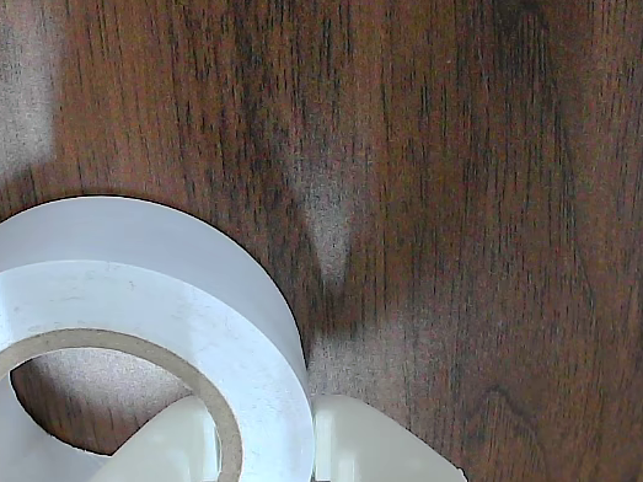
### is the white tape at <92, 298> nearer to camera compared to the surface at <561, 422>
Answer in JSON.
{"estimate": true}

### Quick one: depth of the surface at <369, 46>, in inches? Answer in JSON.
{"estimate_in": 4.1}

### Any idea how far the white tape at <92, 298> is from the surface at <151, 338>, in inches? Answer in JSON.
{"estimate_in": 0.8}

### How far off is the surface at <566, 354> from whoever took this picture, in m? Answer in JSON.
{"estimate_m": 0.149}

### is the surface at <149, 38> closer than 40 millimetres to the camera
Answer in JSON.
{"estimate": false}

